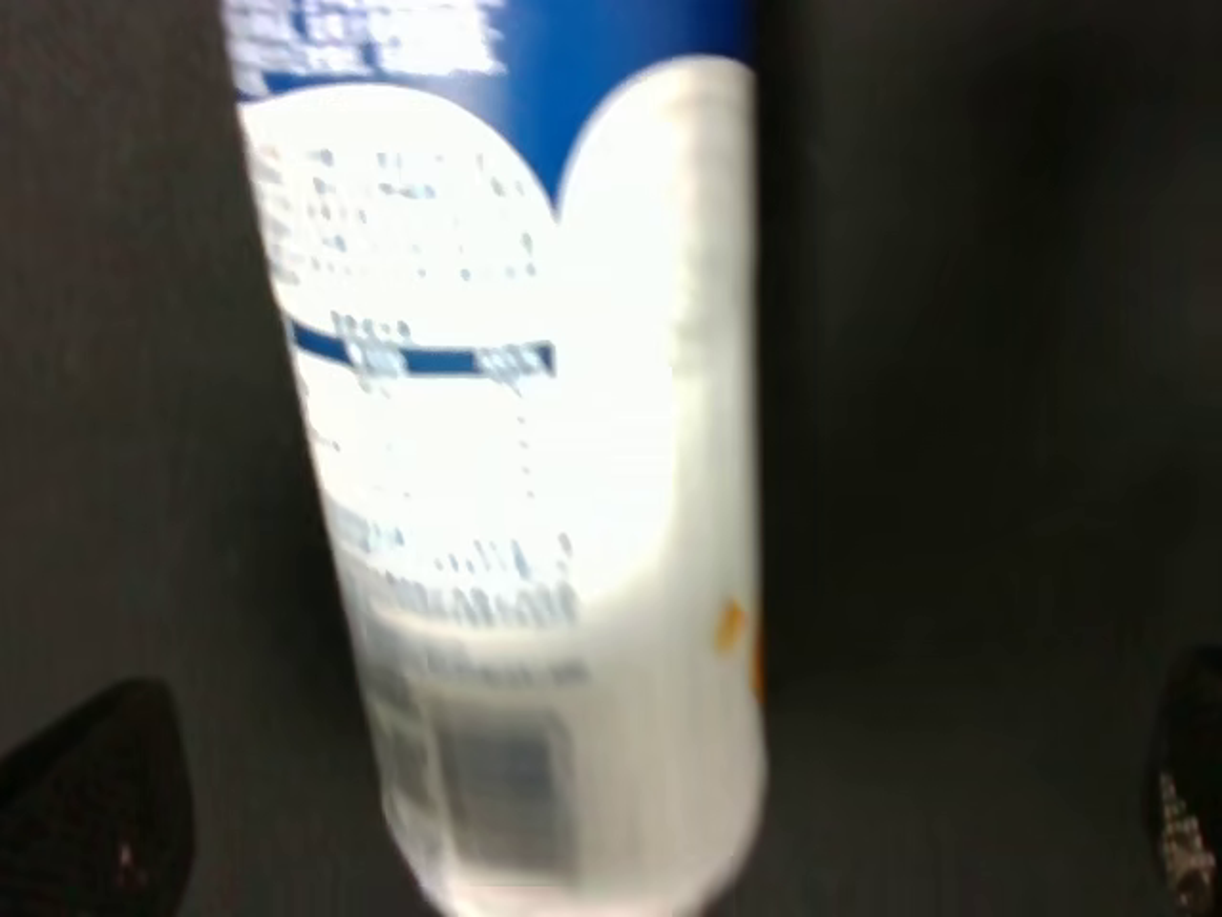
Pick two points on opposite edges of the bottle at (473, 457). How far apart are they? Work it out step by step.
True span ≈ 4.7 cm
Edges: (314, 461), (753, 452)
Apparent span = √((753 − 314)² + (461 − 452)²) = 439 px
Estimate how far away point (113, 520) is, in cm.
15.3
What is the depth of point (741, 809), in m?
0.146
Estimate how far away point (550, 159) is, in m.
0.097
